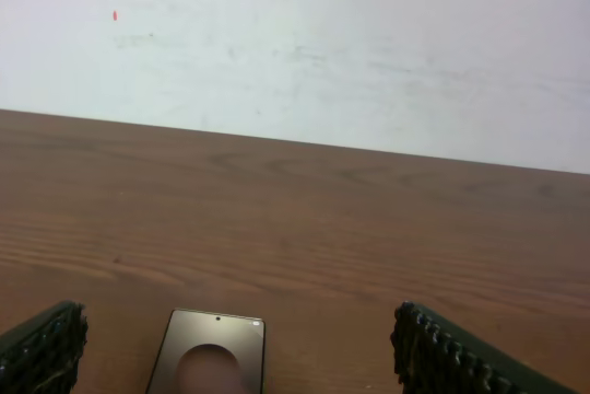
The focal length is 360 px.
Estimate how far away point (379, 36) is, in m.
0.528
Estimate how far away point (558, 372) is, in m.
0.282
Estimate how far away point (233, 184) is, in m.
0.473
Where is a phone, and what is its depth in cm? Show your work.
Location: (210, 361)
Opposite edges: (160, 351), (263, 354)
Size in pixels = sqrt((263 - 160)^2 + (354 - 351)^2) = 103 px
Actual size ≈ 7.6 cm
Depth = focal length * actual size / size in pixels = 360 * 7.6 / 103 = 26.6 cm
